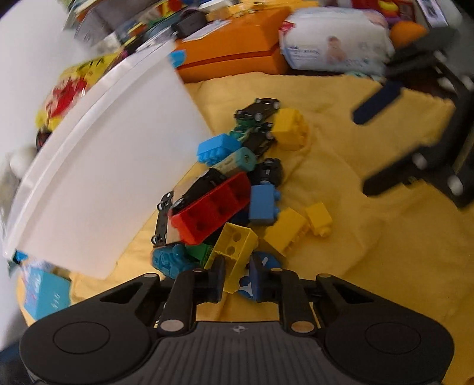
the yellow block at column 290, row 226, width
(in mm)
21 mm

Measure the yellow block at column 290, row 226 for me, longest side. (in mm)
31 mm

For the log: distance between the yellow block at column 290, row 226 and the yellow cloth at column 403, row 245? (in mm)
91 mm

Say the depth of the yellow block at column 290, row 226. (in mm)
157 mm

